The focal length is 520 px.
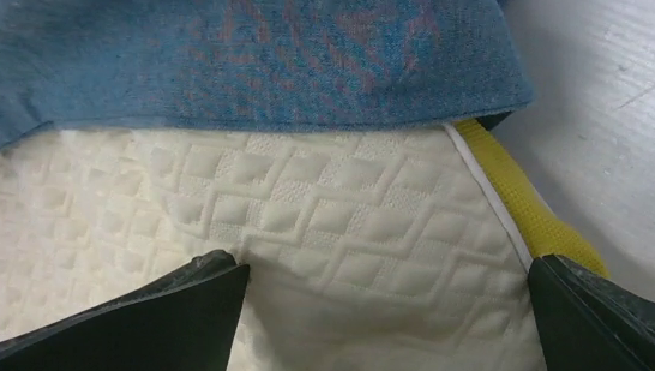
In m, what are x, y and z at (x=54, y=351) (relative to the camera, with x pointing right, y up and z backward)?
(-0.040, -0.025, -0.081)

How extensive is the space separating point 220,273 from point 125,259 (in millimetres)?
70

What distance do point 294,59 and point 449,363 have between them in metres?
0.09

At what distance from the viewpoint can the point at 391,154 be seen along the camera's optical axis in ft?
0.44

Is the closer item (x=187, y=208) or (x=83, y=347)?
(x=83, y=347)

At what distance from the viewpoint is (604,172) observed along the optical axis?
6.50 inches

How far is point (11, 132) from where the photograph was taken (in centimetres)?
21.4

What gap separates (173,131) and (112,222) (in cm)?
5.5

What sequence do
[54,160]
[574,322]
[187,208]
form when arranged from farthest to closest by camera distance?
[54,160] > [187,208] > [574,322]

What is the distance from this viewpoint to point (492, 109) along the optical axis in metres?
0.13

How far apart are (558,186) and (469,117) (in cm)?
6.7

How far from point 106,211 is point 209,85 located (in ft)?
0.25

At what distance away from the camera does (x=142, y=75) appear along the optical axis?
158mm

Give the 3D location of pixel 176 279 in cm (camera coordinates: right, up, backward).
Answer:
(-3.4, -2.1, -12.3)

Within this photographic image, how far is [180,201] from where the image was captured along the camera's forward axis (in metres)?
0.16

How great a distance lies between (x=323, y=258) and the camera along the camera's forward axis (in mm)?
138

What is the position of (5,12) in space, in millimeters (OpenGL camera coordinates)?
(-94, 51, -167)

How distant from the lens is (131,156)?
7.29 inches

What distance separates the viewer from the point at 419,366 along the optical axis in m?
0.14

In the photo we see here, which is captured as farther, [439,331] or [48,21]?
[48,21]

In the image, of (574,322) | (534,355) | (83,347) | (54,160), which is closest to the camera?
(83,347)

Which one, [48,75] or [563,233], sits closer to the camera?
[563,233]

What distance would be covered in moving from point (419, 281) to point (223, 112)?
0.07 meters
